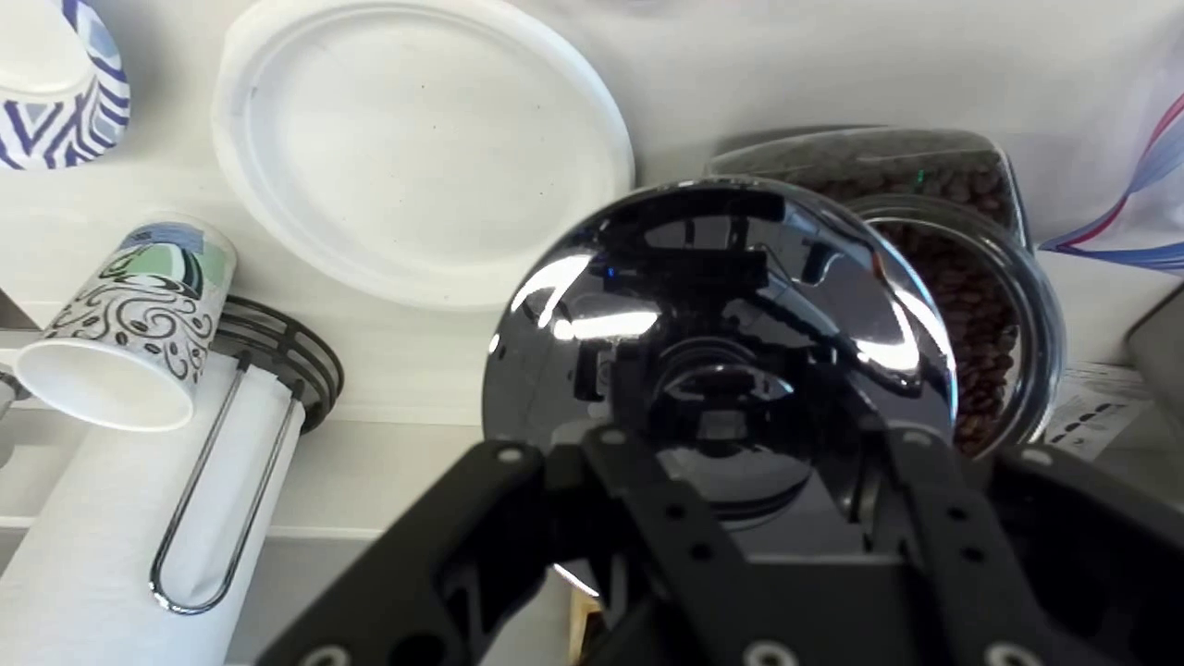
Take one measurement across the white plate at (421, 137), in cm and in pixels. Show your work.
True span: about 22.2 cm
Edge pixels: (217, 154), (631, 154)
Span in the image = 631 - 217 = 414 px
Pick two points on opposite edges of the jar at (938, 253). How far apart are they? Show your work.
True span: about 15.1 cm
Edge pixels: (827, 131), (1056, 383)
Span in the image = sqrt((1056 - 827)^2 + (383 - 131)^2) = 341 px
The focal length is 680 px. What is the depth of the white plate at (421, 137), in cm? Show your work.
Distance = focal length * true span / span in the image = 680 * 22.2 / 414 = 36.5 cm
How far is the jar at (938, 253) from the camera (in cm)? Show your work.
Distance = focal length * true span / span in the image = 680 * 15.1 / 341 = 30.1 cm
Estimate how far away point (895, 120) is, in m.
0.360
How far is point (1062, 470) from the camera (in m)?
0.114
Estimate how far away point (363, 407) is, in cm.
59.8
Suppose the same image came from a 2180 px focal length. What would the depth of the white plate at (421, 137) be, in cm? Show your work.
Distance = focal length * true span / span in the image = 2180 * 22.2 / 414 = 116.9 cm
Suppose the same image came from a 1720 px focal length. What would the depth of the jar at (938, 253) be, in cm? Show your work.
Distance = focal length * true span / span in the image = 1720 * 15.1 / 341 = 76.2 cm
